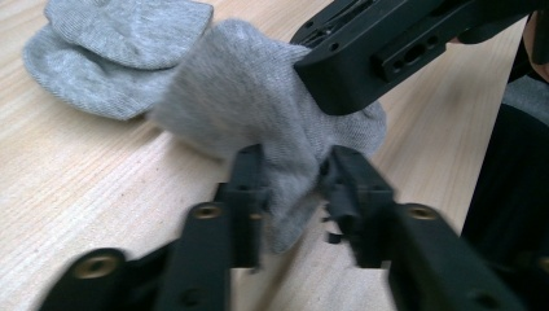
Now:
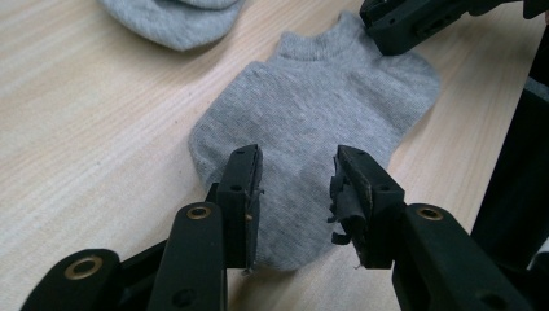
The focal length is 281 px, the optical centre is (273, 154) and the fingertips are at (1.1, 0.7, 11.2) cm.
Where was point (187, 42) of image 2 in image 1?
[129, 111]
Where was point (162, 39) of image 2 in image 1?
[102, 112]
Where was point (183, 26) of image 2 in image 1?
[125, 95]
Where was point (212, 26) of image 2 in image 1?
[161, 87]
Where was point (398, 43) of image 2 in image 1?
[351, 89]
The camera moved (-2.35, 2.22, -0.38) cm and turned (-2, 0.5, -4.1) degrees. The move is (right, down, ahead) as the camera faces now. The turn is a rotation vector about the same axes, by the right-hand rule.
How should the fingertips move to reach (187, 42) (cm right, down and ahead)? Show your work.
In image 1: (129, 111)
Lens distortion: small
With the camera's turn undone = (129, 111) rotated by (2, -0.5, 4.1) degrees = (129, 90)
Parallax in x = 129 - 187 = -58 px
Pixels from centre = 129 - 273 = -144 px
Depth = (focal length · move right - pixels from centre · move ahead) / parallax = (281 · (-2.35) - (-144) · (-0.38)) / (-58) = (-660.35 - 54.72) / (-58) = -715.07 / (-58) = 12.3 cm
Right of the camera = (x - centre x) · depth / focal length = (187 - 273) · 12.3 / 281 = -3.8 cm
Down from the camera = (y - centre y) · depth / focal length = (42 - 154) · 12.3 / 281 = -4.9 cm
Offset = (right, down, depth) - fingertips = (-3.8, -4.9, 12.3) - (1.1, 0.7, 11.2) = (-4.9, -5.6, 1.1) cm
Between the fingers? no
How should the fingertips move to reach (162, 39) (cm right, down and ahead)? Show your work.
In image 1: (102, 112)
Lens distortion: small
With the camera's turn undone = (102, 112) rotated by (2, -0.5, 4.1) degrees = (101, 89)
Parallax in x = 101 - 162 = -61 px
Pixels from centre = 101 - 273 = -172 px
Depth = (focal length · move right - pixels from centre · move ahead) / parallax = (281 · (-2.35) - (-172) · (-0.38)) / (-61) = (-660.35 - 65.36) / (-61) = -725.71 / (-61) = 11.9 cm
Right of the camera = (x - centre x) · depth / focal length = (162 - 273) · 11.9 / 281 = -4.7 cm
Down from the camera = (y - centre y) · depth / focal length = (39 - 154) · 11.9 / 281 = -4.9 cm
Offset = (right, down, depth) - fingertips = (-4.7, -4.9, 11.9) - (1.1, 0.7, 11.2) = (-5.8, -5.6, 0.7) cm
Between the fingers? no
